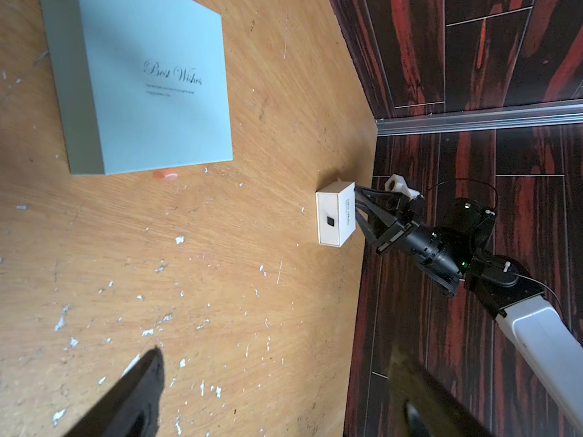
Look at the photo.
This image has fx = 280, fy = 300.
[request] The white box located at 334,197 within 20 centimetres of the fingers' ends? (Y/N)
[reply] N.
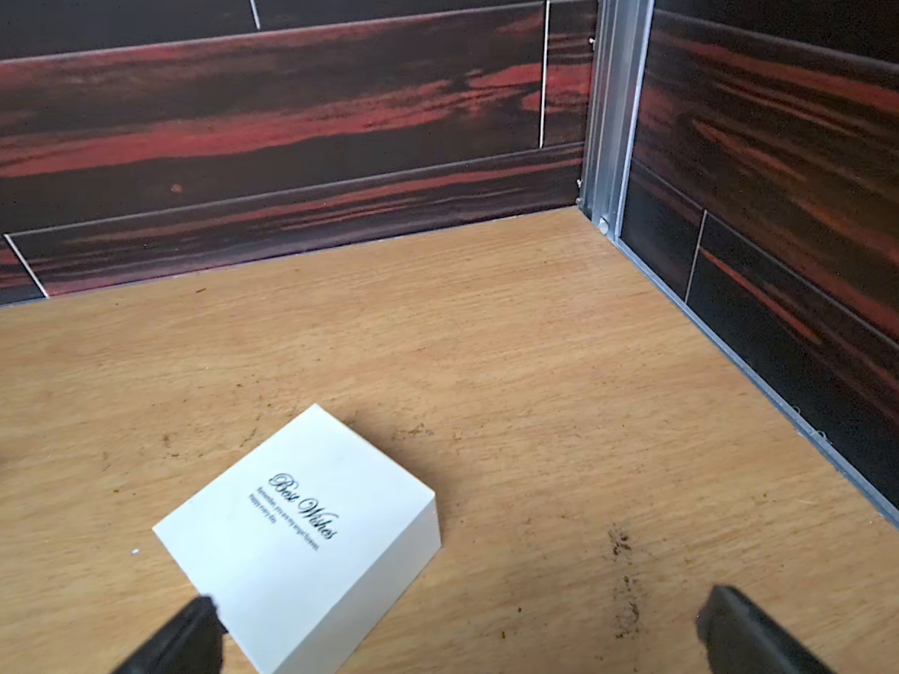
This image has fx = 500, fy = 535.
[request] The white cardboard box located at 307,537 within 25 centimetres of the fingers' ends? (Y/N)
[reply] Y.
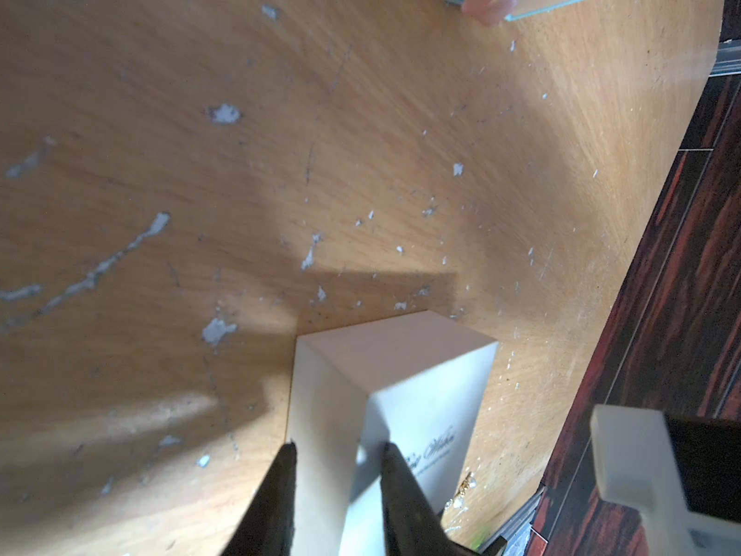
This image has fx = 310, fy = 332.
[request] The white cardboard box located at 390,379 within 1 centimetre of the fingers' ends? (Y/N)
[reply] N.
